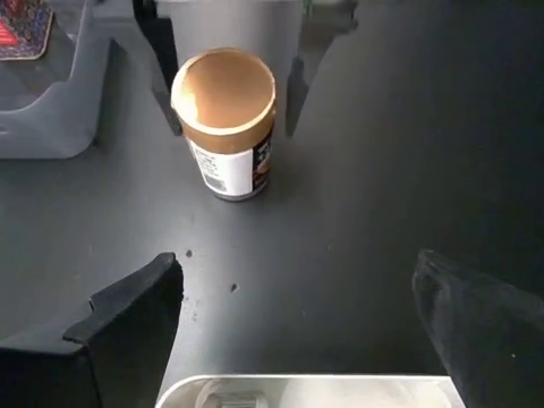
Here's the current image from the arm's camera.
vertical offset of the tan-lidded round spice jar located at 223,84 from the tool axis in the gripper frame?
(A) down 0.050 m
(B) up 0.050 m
B
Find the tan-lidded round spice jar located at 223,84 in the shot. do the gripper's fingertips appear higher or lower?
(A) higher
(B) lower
B
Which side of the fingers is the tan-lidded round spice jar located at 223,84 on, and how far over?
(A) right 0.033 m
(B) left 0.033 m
B
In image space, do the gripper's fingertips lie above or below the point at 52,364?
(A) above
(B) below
A
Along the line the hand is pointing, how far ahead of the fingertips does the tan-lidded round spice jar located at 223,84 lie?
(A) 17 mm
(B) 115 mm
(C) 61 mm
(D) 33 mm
B
